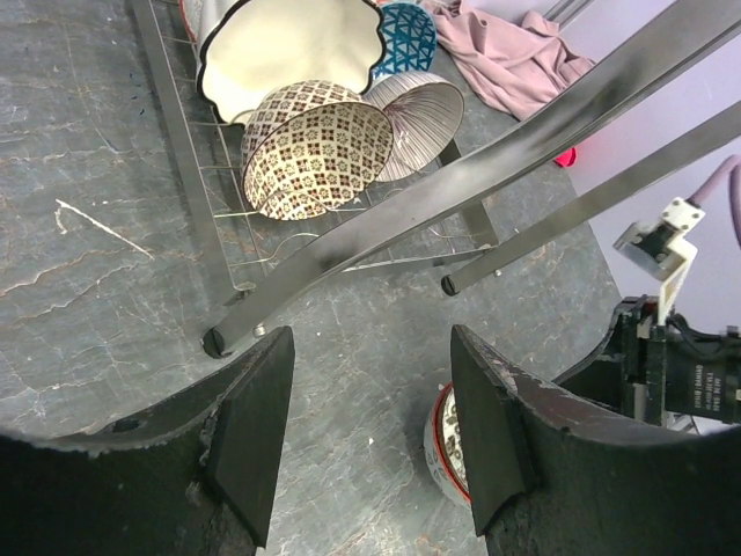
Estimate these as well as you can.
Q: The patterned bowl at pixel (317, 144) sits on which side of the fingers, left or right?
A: left
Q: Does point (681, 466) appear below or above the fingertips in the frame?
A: below
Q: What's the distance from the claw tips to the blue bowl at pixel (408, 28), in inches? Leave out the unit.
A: 14.2
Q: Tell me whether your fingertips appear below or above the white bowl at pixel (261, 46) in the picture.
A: below
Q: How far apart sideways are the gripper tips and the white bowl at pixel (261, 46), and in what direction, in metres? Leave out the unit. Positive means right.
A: -0.080
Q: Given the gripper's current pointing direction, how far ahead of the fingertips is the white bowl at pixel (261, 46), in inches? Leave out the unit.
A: 10.2
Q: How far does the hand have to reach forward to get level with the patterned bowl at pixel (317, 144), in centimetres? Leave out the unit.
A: 23.4
